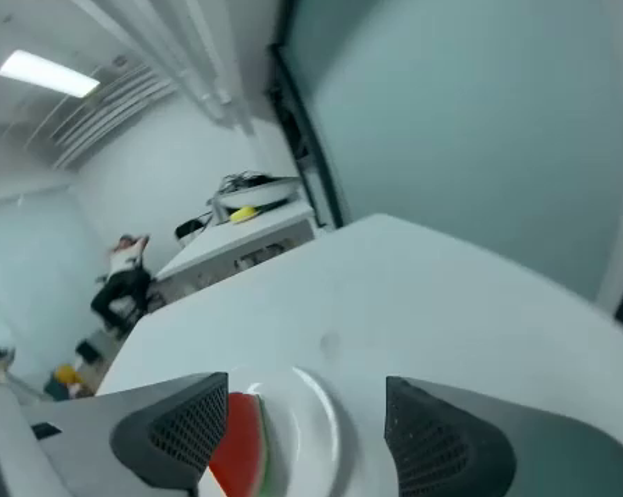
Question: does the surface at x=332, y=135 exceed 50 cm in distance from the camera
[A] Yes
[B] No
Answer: A

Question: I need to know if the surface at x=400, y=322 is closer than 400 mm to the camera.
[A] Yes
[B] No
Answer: A

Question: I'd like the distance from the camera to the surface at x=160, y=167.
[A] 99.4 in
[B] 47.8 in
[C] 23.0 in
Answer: A

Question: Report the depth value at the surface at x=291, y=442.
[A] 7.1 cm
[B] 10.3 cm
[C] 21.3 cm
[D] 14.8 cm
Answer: D

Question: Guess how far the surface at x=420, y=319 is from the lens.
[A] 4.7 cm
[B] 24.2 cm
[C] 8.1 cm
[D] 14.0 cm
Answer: B

